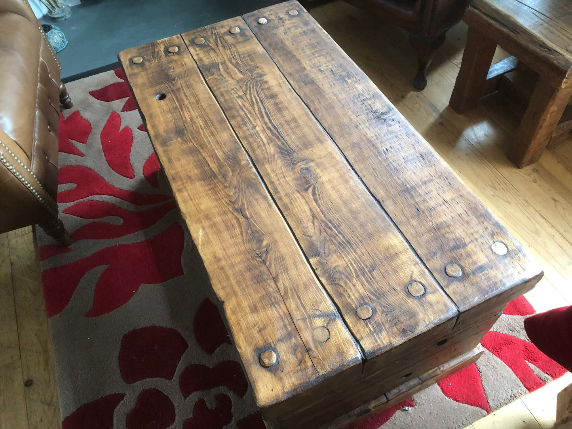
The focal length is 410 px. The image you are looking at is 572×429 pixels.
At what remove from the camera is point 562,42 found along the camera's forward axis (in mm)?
1146

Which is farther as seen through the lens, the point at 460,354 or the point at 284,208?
the point at 460,354

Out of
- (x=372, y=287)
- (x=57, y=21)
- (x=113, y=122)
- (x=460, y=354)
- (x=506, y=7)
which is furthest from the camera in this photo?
(x=57, y=21)

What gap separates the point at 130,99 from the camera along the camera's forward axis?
5.84 feet

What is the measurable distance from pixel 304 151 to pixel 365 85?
26cm

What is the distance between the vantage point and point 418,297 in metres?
0.69

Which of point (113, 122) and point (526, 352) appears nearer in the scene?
point (526, 352)

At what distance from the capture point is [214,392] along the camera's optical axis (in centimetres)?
106

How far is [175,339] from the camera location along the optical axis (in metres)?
1.15

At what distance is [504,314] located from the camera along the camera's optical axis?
1.13 m

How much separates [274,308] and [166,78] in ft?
2.28

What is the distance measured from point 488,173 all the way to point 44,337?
1.51 meters

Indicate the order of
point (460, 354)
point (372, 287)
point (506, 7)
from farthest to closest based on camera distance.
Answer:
point (506, 7)
point (460, 354)
point (372, 287)

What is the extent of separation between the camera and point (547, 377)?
102 centimetres

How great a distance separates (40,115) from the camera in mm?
1298

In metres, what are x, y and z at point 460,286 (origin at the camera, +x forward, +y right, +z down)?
(0.69, 0.30, 0.12)

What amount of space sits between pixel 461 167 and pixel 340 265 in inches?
36.9

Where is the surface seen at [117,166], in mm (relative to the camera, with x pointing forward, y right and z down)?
(1558, -638, -184)

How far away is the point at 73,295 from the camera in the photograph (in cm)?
124

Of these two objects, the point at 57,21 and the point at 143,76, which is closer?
the point at 143,76

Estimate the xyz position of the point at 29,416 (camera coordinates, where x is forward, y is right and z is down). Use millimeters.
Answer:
(1059, -661, 521)

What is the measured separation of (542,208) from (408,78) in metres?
0.78

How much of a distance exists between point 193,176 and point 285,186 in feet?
0.65
